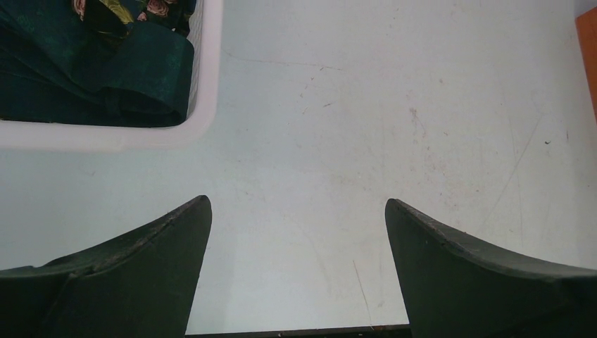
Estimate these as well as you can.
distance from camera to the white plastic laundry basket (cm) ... 23.2
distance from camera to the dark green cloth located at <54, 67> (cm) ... 26.3
